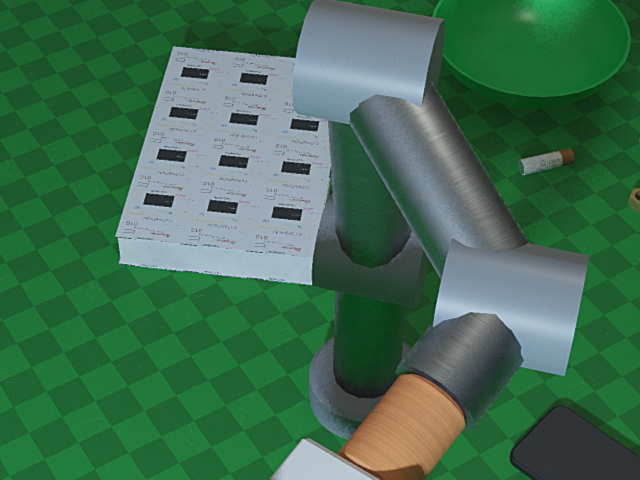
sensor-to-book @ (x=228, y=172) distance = 126 cm
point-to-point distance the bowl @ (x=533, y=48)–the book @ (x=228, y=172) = 36 cm
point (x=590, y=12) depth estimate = 142 cm
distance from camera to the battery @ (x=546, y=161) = 131 cm
